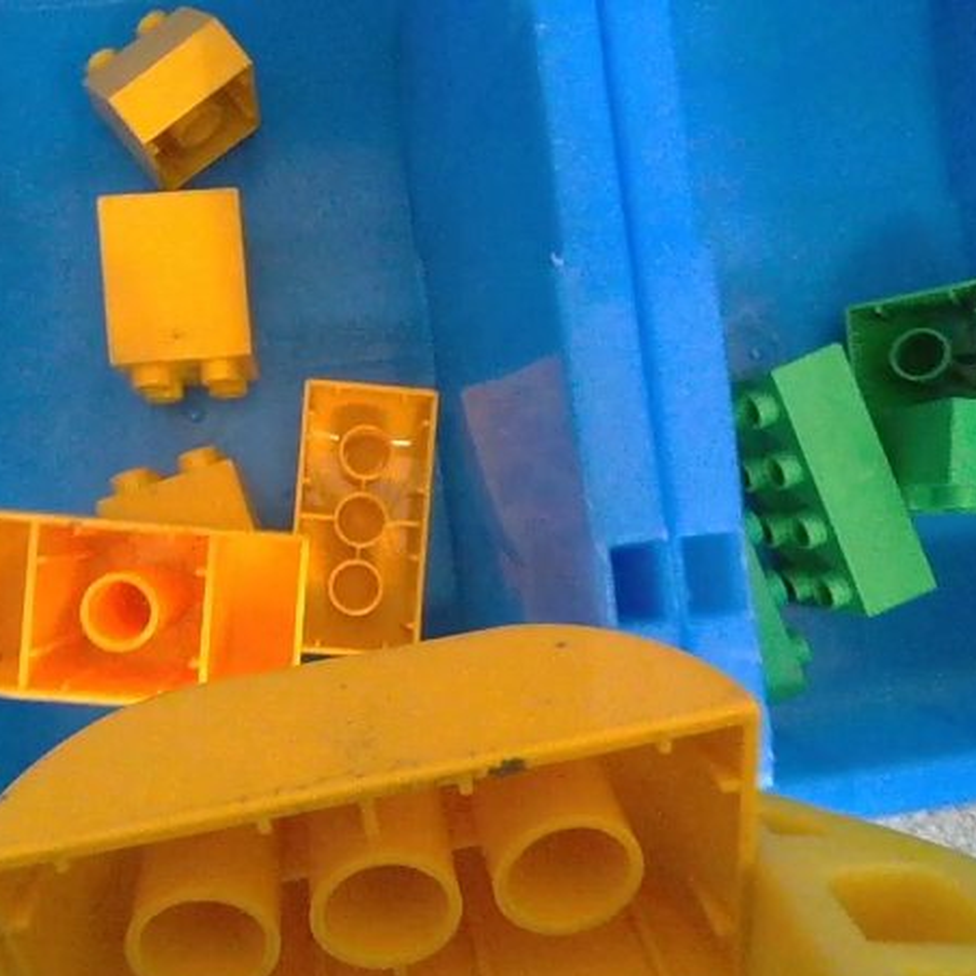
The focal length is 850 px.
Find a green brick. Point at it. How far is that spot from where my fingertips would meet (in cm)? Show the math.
Where the fingertips would meet: pixel (387, 838), depth ≈ 9.3 cm
Green brick: pixel (823, 495), depth ≈ 19.8 cm
Forward = object depth - fingertip depth = 19.8 - 9.3 = 10.5 cm
Right of the fingertips ≈ 10.4 cm
Down from the fingertips ≈ -4.1 cm
Total distance = sqrt(forward^2 + right^2 + down^2) = sqrt(10.5^2 + 10.4^2 + (-4.1)^2) = 15.3 cm
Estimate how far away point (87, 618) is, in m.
0.146
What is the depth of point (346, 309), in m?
0.224
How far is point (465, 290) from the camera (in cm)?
17.7
